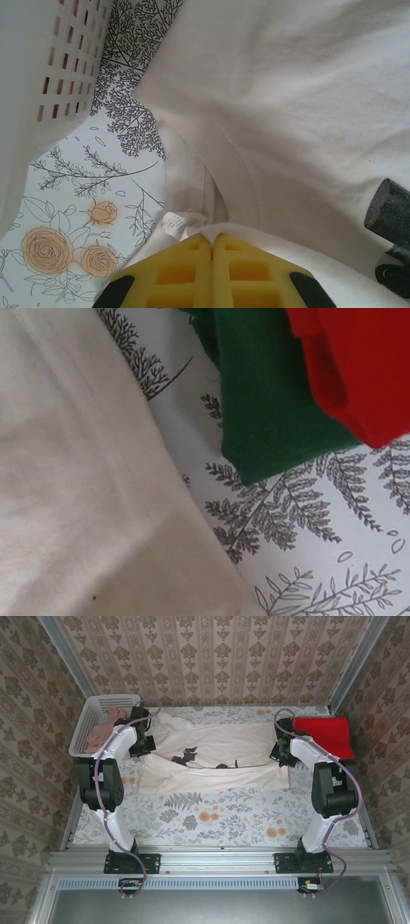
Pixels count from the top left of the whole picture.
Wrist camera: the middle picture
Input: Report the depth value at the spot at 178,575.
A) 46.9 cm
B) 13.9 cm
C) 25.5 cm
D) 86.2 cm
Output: B
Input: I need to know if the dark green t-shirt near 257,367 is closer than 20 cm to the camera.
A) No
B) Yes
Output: B
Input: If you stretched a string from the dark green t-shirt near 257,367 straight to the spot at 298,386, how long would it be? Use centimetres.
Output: 1.0 cm
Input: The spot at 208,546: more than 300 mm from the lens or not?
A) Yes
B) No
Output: B
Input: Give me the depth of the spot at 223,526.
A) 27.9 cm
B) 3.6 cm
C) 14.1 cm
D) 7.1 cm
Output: C
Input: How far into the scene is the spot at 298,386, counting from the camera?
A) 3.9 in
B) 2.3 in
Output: A
